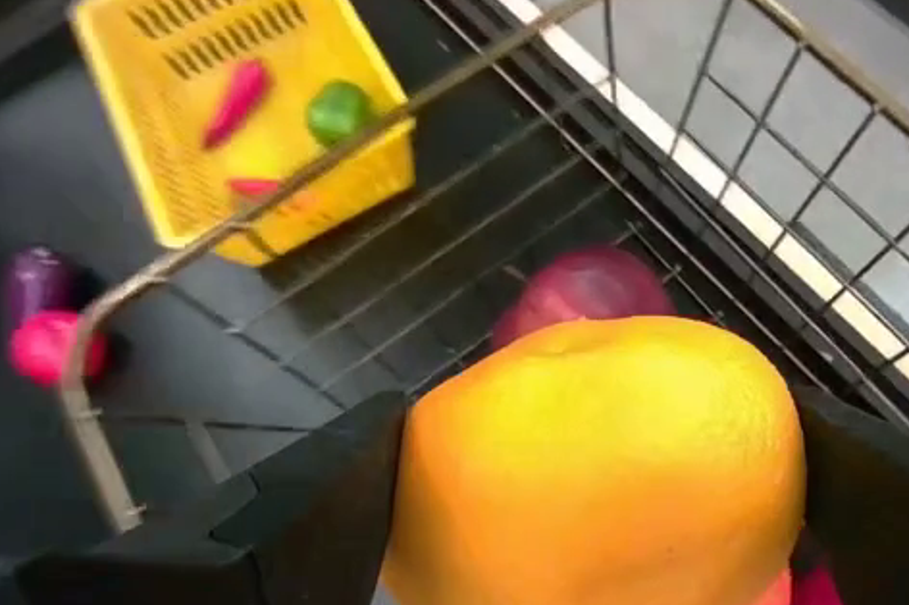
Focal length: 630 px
<question>Which is farther from the fingertips of the gripper in this image, the green pepper or the purple eggplant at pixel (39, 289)?</question>
<answer>The purple eggplant</answer>
<question>Is the orange fruit at pixel (599, 513) at a distance of more than 8 centimeters from the gripper's fingertips, in a straight line? (yes/no)</question>
<answer>No</answer>
